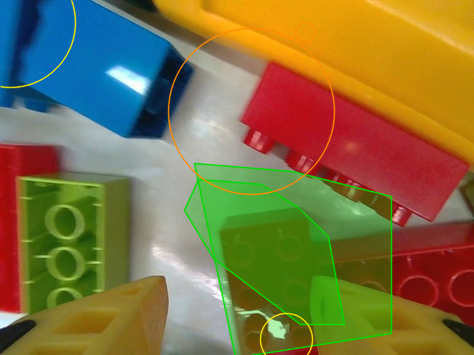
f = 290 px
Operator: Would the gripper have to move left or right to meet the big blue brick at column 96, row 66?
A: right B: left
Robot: B: left
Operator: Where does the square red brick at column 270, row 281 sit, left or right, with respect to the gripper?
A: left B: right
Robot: B: right
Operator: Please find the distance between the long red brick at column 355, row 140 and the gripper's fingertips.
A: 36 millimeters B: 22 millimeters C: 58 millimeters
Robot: C: 58 millimeters
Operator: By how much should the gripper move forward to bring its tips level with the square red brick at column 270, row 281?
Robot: 7 millimeters
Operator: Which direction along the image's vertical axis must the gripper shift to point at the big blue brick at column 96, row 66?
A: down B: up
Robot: B: up
